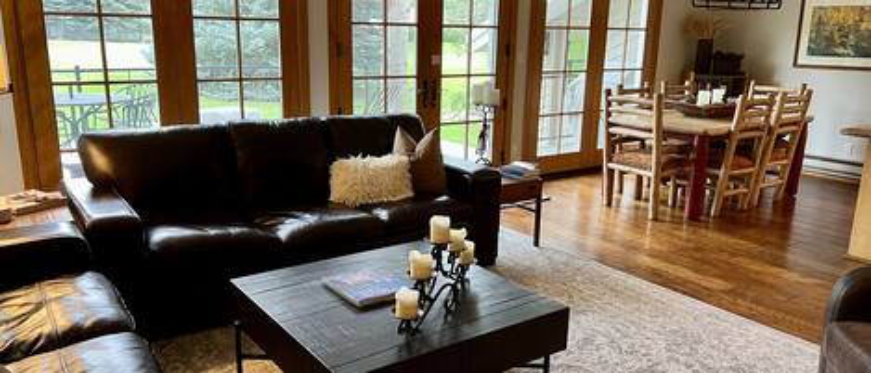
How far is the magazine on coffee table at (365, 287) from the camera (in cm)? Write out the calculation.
Endpoints: (322, 284), (408, 284)
Real span ≈ 29.1 cm
Apparent span = 408 − 322 = 86 px
Focal length ≈ 650 px
Distance from the camera = focal length × real span ÷ apparent span = 650 × 29.1 ÷ 86 = 219.9 cm
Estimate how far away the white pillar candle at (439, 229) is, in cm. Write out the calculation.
Endpoints: (439, 215), (439, 244)
Real span ≈ 9.4 cm
Apparent span = 244 − 215 = 29 px
Distance from the camera = focal length × real span ÷ apparent span = 650 × 9.4 ÷ 29 = 210.7 cm
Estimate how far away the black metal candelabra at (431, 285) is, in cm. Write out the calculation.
Endpoints: (433, 244), (414, 334)
Real span ≈ 30.6 cm
Apparent span = √((433 − 414)² + (334 − 244)²) = 92 px
Distance from the camera = focal length × real span ÷ apparent span = 650 × 30.6 ÷ 92 = 216.2 cm
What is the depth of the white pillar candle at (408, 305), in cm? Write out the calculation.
Endpoints: (406, 287), (406, 320)
Real span ≈ 9.4 cm
Apparent span = 320 − 287 = 33 px
Distance from the camera = focal length × real span ÷ apparent span = 650 × 9.4 ÷ 33 = 185.2 cm
